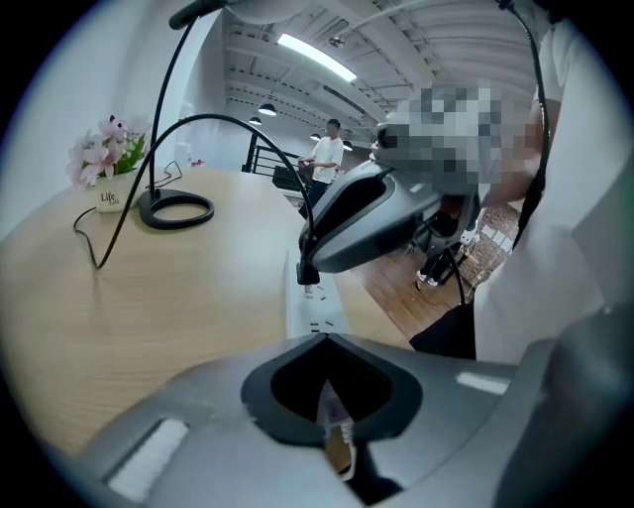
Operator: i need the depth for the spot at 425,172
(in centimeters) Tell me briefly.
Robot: Somewhere near 8.7 cm.
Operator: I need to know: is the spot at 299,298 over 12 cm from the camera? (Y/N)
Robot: Y
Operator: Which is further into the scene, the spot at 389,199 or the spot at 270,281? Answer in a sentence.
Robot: The spot at 270,281 is more distant.
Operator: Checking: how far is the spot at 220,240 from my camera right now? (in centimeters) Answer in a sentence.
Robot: It's roughly 20.5 cm from the lens.
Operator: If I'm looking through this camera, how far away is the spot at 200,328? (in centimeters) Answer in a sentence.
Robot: That's 10.8 cm.
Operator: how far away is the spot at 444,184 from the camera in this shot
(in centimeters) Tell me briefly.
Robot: 7.9 cm, roughly.
